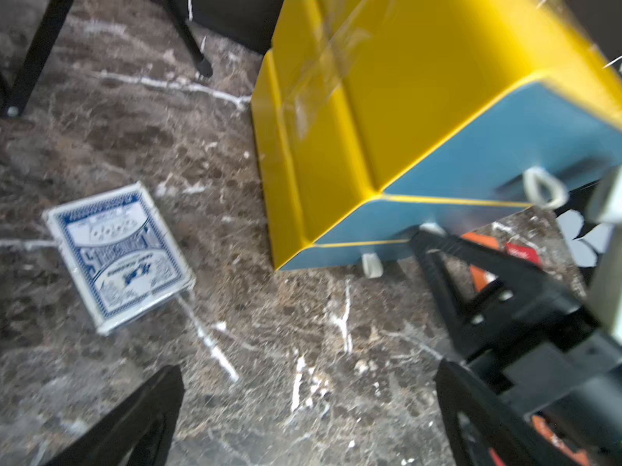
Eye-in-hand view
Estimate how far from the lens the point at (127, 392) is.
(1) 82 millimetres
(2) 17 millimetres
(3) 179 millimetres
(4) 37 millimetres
(3) 179 millimetres
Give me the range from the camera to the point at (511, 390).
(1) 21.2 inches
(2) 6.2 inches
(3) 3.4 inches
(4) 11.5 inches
(2) 6.2 inches
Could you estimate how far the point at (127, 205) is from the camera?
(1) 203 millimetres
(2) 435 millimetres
(1) 203 millimetres
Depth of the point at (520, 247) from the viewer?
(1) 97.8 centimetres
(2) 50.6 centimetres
(2) 50.6 centimetres
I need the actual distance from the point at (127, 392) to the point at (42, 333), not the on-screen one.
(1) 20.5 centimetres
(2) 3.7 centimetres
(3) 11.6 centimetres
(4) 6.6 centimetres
(4) 6.6 centimetres
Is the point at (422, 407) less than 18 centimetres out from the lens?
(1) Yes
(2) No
(2) No
